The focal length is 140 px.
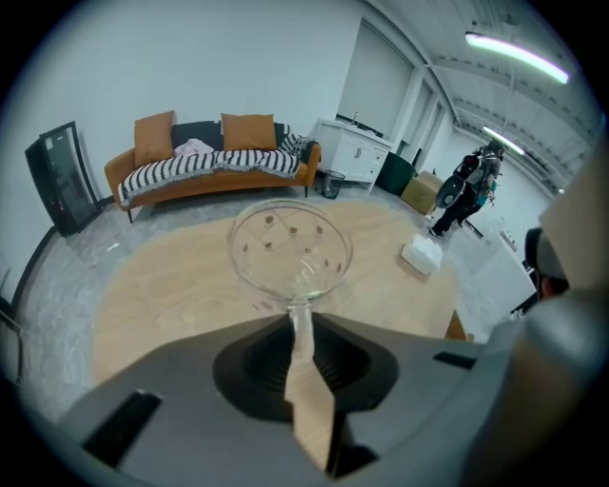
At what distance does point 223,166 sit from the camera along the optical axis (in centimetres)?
86.1

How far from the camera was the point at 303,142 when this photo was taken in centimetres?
114.8

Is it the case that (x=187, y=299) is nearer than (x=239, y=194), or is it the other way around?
(x=187, y=299)

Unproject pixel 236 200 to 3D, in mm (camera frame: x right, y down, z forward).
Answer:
(-598, -391, 1204)

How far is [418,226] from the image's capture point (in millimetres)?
1650

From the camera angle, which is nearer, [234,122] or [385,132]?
[234,122]

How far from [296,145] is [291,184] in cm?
41.9

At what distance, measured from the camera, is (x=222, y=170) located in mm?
873

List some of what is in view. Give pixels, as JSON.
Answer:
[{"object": "plain white wall", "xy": [220, 57]}]

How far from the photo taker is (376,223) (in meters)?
0.461

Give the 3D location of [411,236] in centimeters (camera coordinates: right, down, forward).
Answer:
(40.3, -2.6, 45.8)

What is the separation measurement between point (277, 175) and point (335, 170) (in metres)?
0.829

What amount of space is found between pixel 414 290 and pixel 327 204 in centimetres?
35.9

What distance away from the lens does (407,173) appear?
204.7 cm

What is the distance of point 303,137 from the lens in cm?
119.4

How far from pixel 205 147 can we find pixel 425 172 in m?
3.584

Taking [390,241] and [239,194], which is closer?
[390,241]

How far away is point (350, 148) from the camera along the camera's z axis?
144.1 cm
